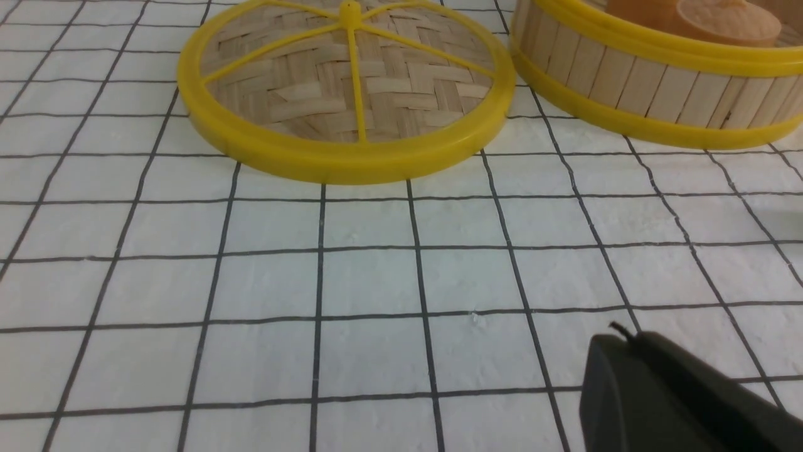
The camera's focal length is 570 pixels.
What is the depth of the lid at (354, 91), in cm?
35.1
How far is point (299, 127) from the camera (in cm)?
31.4
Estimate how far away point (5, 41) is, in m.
0.398
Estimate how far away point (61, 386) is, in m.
0.222
